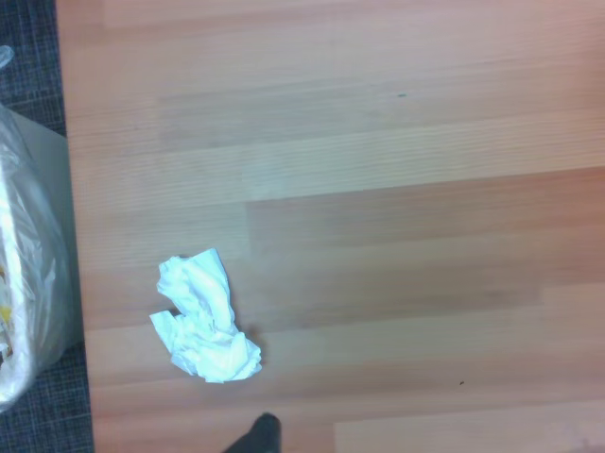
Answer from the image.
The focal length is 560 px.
(1) How far would I have to move to get from the tissue seen at [203, 316] to the point at [126, 46] in a straight line? In centimeters, please. Format: JSON
Solution: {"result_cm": 23}
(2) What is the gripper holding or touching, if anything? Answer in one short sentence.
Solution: The gripper does not appear to be holding or touching anything.
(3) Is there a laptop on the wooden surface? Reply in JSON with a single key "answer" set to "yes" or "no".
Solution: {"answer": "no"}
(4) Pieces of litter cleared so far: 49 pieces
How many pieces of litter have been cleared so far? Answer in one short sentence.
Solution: So far, 49 pieces of litter have been cleared.
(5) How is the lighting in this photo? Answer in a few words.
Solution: Bright, with slightly washed-out colours.
(6) What's the range from the camera to the point at [174, 254]? In centimeters, please. Format: JSON
Solution: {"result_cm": 47}
